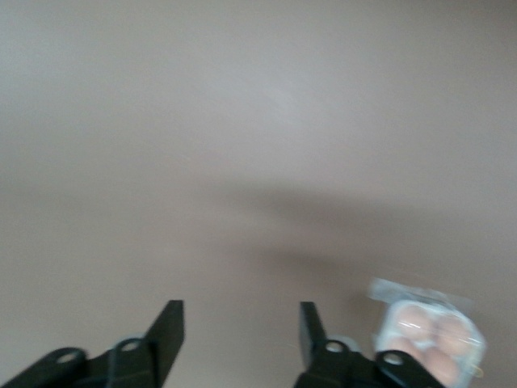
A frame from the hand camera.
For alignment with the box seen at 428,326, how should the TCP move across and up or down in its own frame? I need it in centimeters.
22.4 cm right and 12.3 cm down
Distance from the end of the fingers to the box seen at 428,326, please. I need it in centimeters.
Roughly 33.9 cm
